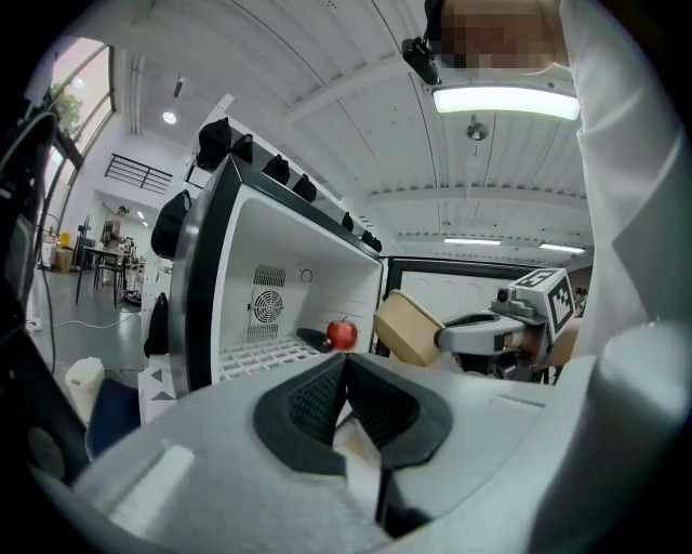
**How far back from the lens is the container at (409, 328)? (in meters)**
0.18 m

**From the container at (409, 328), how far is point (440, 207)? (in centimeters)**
337 cm

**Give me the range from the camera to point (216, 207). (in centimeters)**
11 cm

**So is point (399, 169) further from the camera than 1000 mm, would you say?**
yes

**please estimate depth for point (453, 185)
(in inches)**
83 in

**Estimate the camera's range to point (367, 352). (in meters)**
0.42 m

